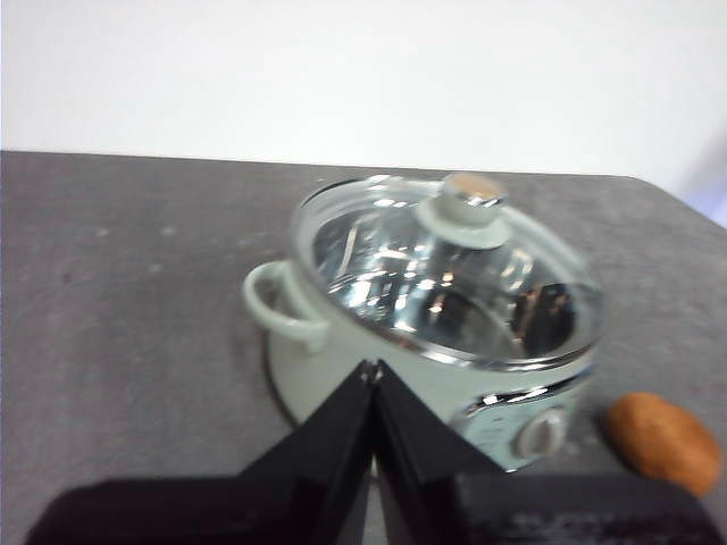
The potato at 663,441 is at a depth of 0.41m.
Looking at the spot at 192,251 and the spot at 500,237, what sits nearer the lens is the spot at 500,237.
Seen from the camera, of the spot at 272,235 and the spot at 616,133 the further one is the spot at 616,133.
